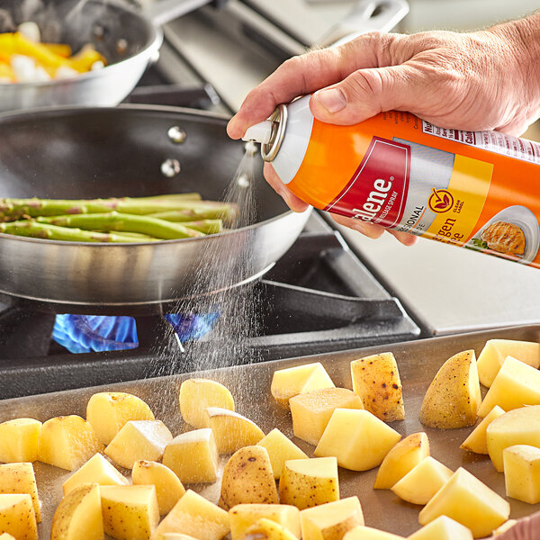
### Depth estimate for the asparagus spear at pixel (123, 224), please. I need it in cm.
91.6cm

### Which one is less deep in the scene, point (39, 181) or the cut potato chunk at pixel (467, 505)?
the cut potato chunk at pixel (467, 505)

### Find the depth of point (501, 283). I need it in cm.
90.7cm

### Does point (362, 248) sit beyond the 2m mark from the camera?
nope

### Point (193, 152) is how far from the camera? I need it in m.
1.029m

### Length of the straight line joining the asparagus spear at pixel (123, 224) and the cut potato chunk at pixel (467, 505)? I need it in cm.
38.6cm

